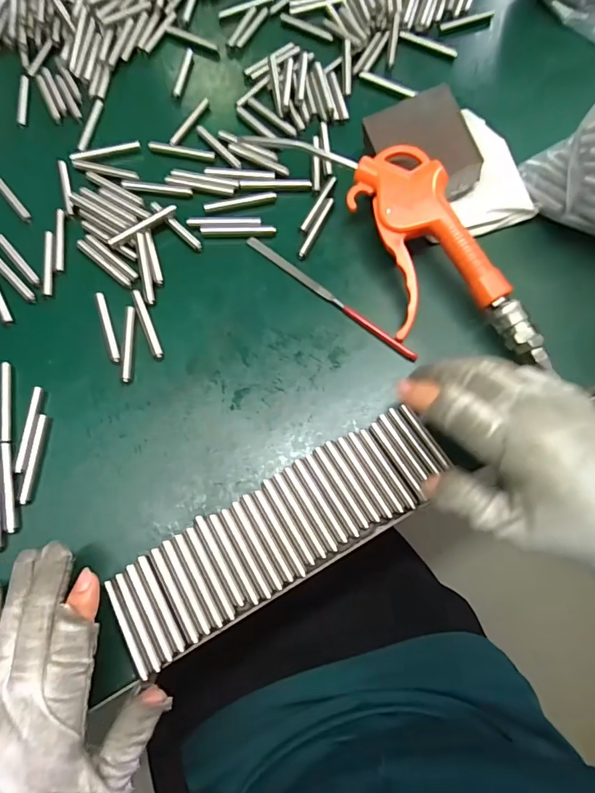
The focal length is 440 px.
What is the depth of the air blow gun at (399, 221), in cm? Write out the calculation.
Edges: (243, 138), (550, 368)
True size ≈ 27.8 cm
Size in pixels = √((550 - 243)² + (368 - 138)²) = 384 px
Distance = focal length · true size / size in pixels = 440 · 27.8 / 384 = 31.9 cm
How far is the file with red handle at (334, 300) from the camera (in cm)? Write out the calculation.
Edges: (247, 239), (415, 360)
True size ≈ 15.4 cm
Size in pixels = √((415 - 247)² + (360 - 239)²) = 207 px
Distance = focal length · true size / size in pixels = 440 · 15.4 / 207 = 32.7 cm
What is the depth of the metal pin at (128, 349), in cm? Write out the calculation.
Edges: (130, 306), (126, 383)
True size ≈ 5.6 cm
Size in pixels = √((130 - 126)² + (383 - 306)²) = 77 px
Distance = focal length · true size / size in pixels = 440 · 5.6 / 77 = 32.0 cm
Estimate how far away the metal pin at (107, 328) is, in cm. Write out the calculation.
Edges: (98, 292), (117, 363)
True size ≈ 5.4 cm
Size in pixels = √((117 - 98)² + (363 - 292)²) = 73 px
Distance = focal length · true size / size in pixels = 440 · 5.4 / 73 = 32.5 cm
